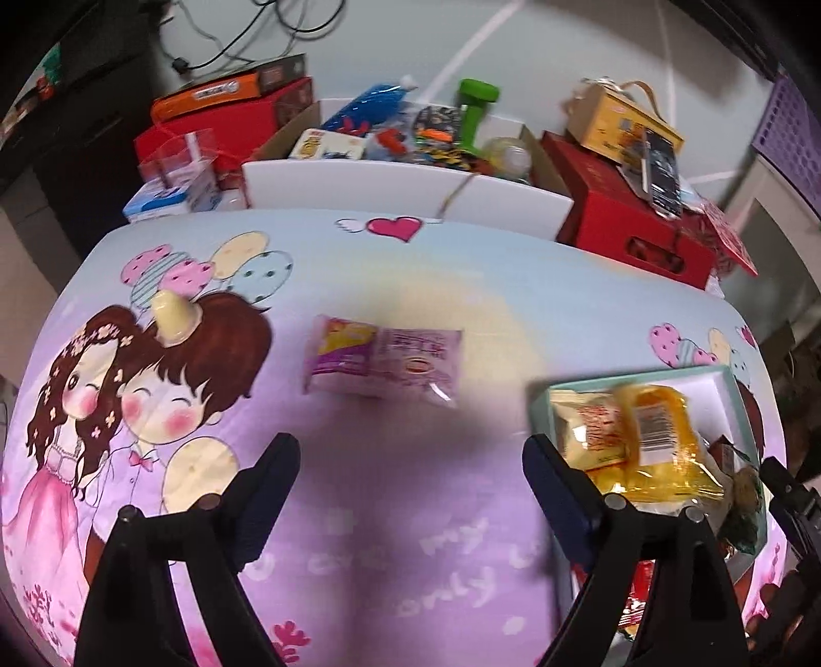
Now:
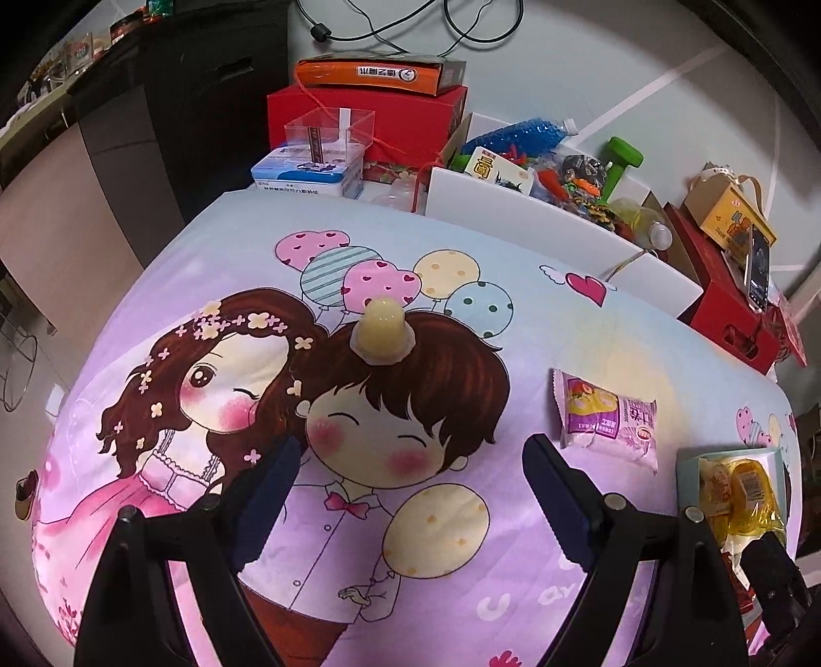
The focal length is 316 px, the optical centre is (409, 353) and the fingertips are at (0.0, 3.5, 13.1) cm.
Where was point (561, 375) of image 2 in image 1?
[323, 319]
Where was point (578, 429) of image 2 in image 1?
[316, 370]
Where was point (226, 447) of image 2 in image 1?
[84, 429]
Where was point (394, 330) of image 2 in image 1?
[169, 315]
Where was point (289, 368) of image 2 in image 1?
[116, 361]
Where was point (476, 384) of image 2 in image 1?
[239, 345]
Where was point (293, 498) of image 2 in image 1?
[115, 460]
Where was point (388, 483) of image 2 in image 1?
[163, 439]
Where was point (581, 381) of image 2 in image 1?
[334, 320]
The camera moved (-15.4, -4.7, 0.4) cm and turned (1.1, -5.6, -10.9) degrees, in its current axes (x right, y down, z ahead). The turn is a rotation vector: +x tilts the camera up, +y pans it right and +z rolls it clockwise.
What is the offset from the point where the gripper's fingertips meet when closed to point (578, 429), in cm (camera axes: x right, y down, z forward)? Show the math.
In image 1: (316, 370)
Lens distortion: too large to triangulate
Depth ~ 18.9 cm
Right of the camera ~ 11.5 cm
Down from the camera ~ 5.2 cm
From the fingertips = (right, down, depth) - fingertips = (11.5, 5.2, 18.9) - (0.0, 3.5, 13.1) = (11.5, 1.7, 5.8) cm
Would closing now pinch that exact spot? no
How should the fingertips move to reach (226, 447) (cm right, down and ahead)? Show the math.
In image 1: (84, 429)
Lens distortion: too large to triangulate
Depth ~ 17.8 cm
Right of the camera ~ -12.2 cm
Down from the camera ~ 6.3 cm
From the fingertips = (right, down, depth) - fingertips = (-12.2, 6.3, 17.8) - (0.0, 3.5, 13.1) = (-12.2, 2.8, 4.7) cm
Would closing now pinch that exact spot? no
